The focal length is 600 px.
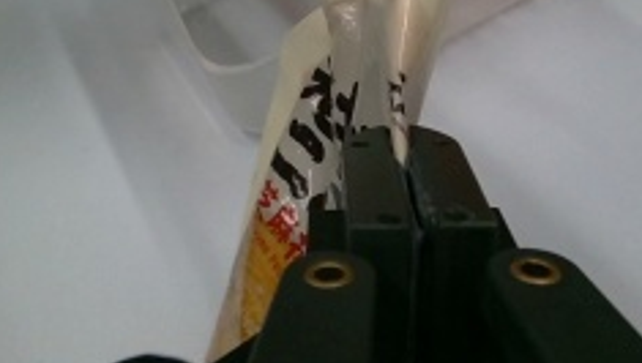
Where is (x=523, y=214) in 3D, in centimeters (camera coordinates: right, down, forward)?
(7.7, 1.2, 22.4)

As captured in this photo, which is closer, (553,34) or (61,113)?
(553,34)

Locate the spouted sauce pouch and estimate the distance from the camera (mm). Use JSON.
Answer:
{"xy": [340, 80], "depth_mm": 144}

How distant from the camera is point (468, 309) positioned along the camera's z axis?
81 millimetres

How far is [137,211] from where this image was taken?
259mm

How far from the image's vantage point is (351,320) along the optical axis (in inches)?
2.48

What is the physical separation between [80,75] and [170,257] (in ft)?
0.458

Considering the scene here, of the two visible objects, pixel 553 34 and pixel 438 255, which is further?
pixel 553 34

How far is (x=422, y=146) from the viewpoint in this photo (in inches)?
4.34

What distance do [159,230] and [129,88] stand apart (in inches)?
3.77

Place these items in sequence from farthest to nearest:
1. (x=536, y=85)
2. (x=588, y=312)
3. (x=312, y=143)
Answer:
(x=536, y=85)
(x=312, y=143)
(x=588, y=312)

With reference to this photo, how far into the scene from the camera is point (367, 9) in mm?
135

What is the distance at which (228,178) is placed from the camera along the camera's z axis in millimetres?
262

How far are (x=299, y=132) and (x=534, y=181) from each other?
0.118 m

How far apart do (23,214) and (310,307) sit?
0.795 ft

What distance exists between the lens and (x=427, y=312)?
0.082m

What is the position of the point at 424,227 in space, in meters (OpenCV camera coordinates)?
(0.014, 0.006, 0.083)

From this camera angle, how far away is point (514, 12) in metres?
0.294
